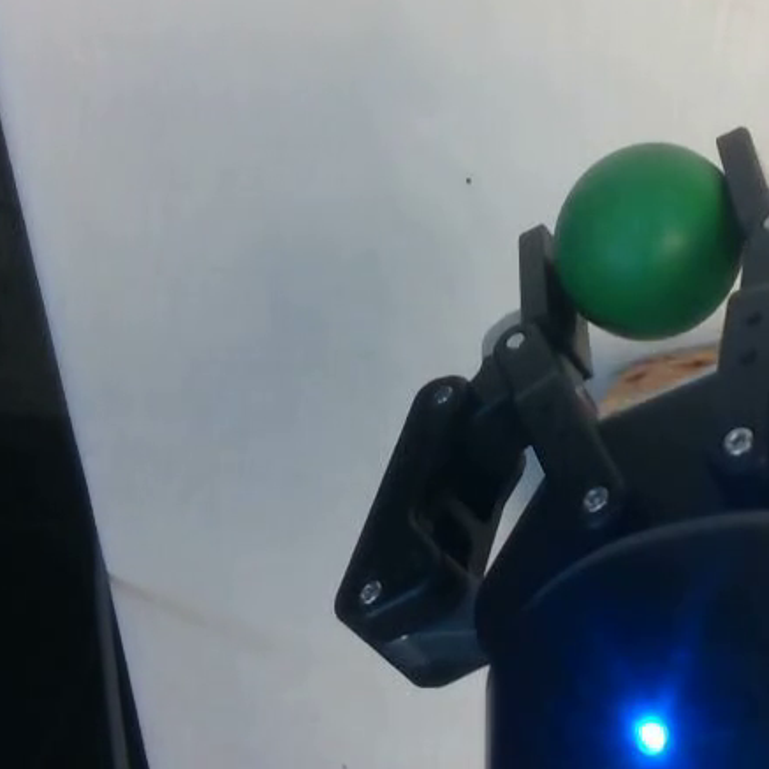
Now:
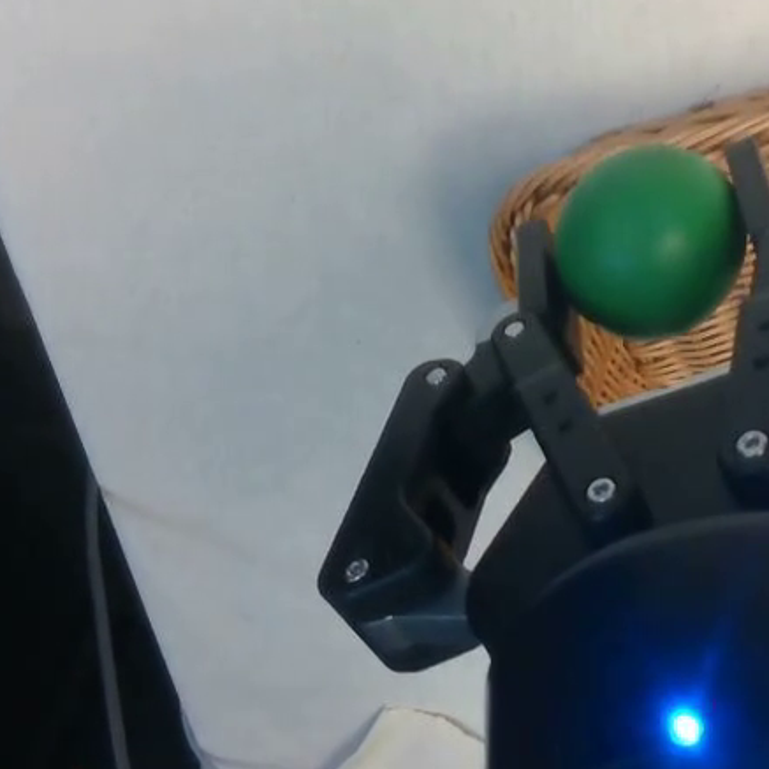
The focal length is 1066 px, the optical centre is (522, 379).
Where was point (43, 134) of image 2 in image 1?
[125, 320]
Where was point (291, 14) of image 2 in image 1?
[379, 238]
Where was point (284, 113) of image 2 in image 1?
[358, 318]
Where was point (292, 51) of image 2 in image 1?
[375, 268]
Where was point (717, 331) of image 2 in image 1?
hidden
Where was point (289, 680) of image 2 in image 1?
out of view
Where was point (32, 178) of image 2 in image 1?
[107, 357]
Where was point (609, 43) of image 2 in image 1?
hidden
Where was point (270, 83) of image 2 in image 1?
[350, 292]
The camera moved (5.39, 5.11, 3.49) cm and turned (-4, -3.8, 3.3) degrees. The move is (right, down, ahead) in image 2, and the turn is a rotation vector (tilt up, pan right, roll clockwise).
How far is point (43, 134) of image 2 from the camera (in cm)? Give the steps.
In image 1: (125, 320)
Lens distortion: small
With the camera's turn undone = (125, 320) rotated by (4, 3.8, -3.3) degrees = (197, 268)
Parallax in x = 197 - 43 = 154 px
Pixels from centre = 197 - 522 = -325 px
Depth = (focal length × move right - pixels from centre × move ahead) / parallax = (1066 × 5.39 - (-325) × 3.49) / 154 = (5745.74 - (-1134.25)) / 154 = 6879.99 / 154 = 44.7 cm
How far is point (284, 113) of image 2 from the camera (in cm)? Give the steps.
In image 1: (358, 318)
Lens distortion: small
With the camera's turn undone = (358, 318) rotated by (4, 3.8, -3.3) degrees = (424, 251)
Parallax in x = 424 - 284 = 140 px
Pixels from centre = 424 - 522 = -98 px
Depth = (focal length × move right - pixels from centre × move ahead) / parallax = (1066 × 5.39 - (-98) × 3.49) / 140 = (5745.74 - (-342.02)) / 140 = 6087.76 / 140 = 43.5 cm
